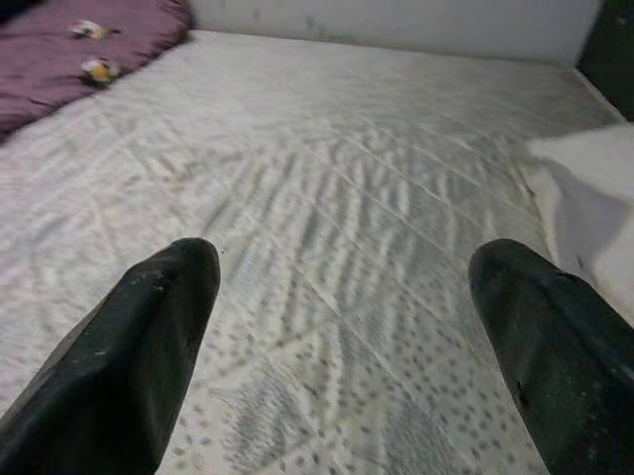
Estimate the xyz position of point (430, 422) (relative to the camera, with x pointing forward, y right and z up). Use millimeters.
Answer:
(364, 102, -169)

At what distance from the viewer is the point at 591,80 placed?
1.053 meters

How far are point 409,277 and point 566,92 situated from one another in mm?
835

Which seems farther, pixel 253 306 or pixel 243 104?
pixel 243 104

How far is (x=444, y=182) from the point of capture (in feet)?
2.211

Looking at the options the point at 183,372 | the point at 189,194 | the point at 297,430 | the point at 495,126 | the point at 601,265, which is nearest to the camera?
the point at 183,372

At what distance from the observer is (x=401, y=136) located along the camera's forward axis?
79.7cm

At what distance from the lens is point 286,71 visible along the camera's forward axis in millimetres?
1048

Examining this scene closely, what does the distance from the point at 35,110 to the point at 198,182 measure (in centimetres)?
42.7

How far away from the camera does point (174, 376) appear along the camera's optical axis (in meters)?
0.076

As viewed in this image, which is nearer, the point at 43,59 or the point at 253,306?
the point at 253,306

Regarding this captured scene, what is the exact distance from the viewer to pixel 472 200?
64.0cm

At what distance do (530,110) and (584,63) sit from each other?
35.9 centimetres

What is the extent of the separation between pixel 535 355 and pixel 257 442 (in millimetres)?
326

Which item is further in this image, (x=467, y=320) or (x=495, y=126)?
(x=495, y=126)

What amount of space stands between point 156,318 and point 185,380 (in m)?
0.024

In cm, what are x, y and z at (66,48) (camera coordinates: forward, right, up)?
(103.1, -64.2, 47.9)

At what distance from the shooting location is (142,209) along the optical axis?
1.929ft

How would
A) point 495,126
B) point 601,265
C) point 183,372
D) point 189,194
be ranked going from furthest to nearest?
point 495,126 → point 189,194 → point 601,265 → point 183,372

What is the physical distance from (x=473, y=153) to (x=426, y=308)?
0.408 metres

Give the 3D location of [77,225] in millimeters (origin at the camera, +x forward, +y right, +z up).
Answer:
(556, -332, 15)

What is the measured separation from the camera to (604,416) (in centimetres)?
5.8

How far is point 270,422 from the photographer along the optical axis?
359 mm
